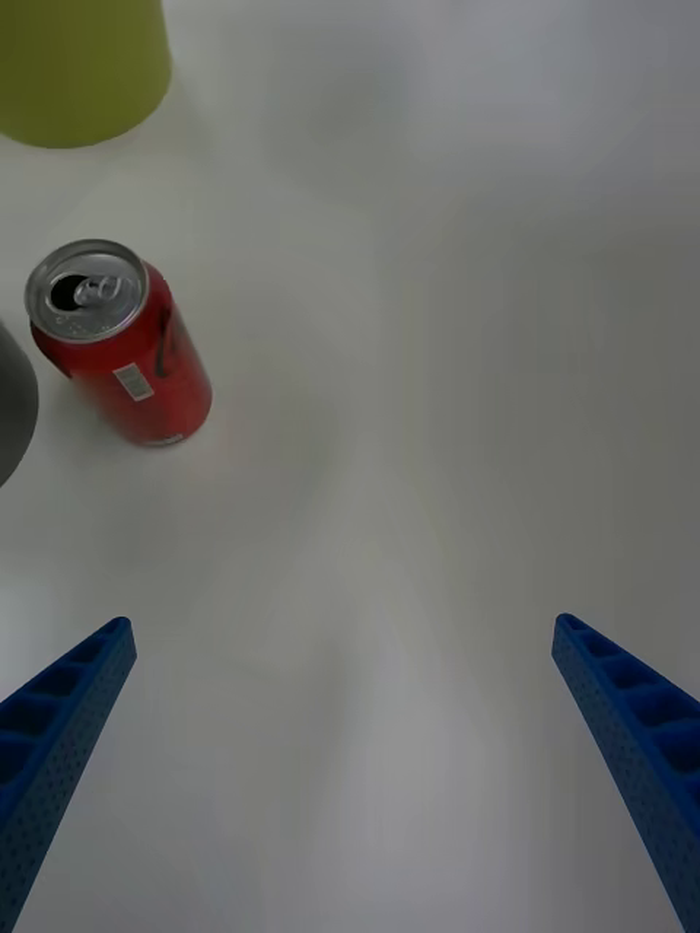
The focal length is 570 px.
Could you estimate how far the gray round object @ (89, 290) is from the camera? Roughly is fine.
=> 0.25 metres
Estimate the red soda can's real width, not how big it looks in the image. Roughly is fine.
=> 0.06 metres
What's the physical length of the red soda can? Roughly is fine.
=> 0.12 metres
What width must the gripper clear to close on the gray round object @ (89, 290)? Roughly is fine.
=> 0.05 metres
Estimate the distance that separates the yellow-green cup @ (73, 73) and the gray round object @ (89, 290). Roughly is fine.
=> 0.24 metres
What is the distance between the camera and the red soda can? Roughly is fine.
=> 0.25 metres
